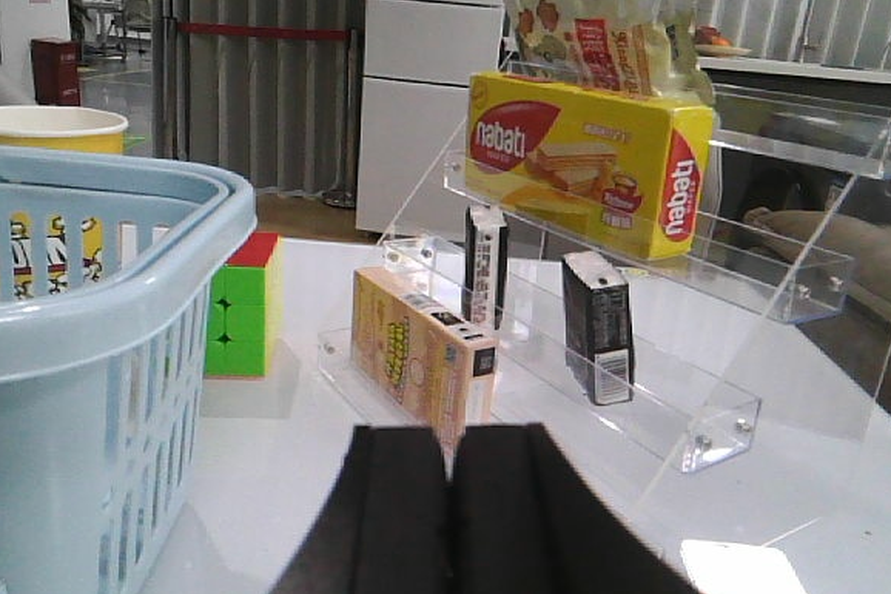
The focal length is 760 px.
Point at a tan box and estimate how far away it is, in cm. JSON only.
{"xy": [410, 357], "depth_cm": 51.3}
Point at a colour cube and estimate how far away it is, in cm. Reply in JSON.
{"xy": [241, 303], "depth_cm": 55.4}
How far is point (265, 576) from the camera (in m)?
0.385
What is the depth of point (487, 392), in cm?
47.2
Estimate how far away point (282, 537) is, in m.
0.412
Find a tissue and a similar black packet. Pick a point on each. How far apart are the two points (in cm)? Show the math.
Tissue: pixel (595, 323), depth: about 40.3 cm
Similar black packet: pixel (484, 267), depth: about 49.8 cm
Difference across the image: about 6.1 cm
Depth difference = 49.8 - 40.3 = 9.5 cm
Total distance = sqrt(difference across the image^2 + depth difference^2) = sqrt(6.1^2 + 9.5^2) = 11.3 cm
